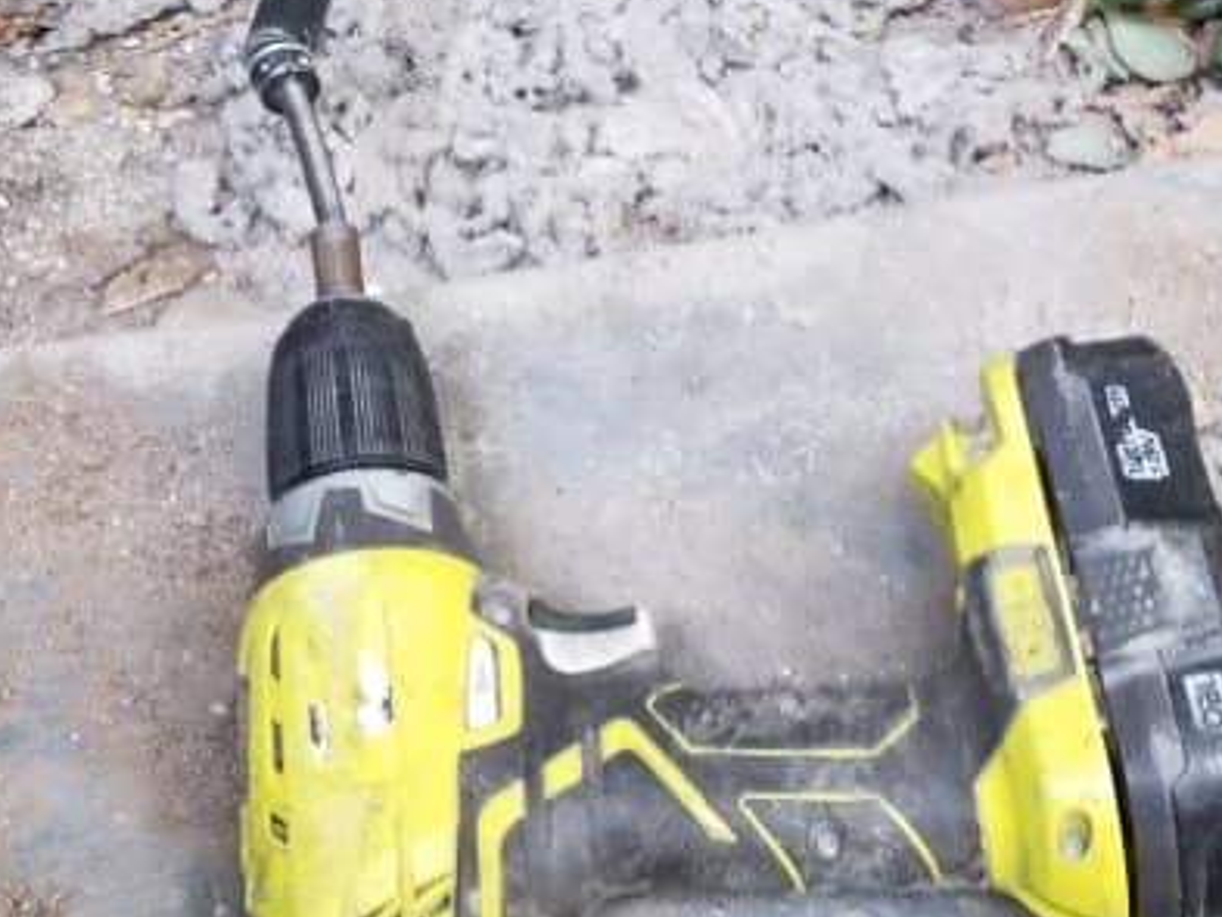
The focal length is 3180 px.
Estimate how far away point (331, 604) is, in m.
0.708
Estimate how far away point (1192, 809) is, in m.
0.683
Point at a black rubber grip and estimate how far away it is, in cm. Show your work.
Pixel: (349, 396)
Opposite edges: (343, 467), (359, 296)
Size in pixels = √((359 − 343)² + (467 − 296)²) = 172 px
True size ≈ 4.0 cm
Depth = focal length × true size / size in pixels = 3180 × 4.0 / 172 = 74.0 cm
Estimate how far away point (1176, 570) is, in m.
0.708
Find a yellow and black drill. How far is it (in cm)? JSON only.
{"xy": [666, 781], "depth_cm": 71.6}
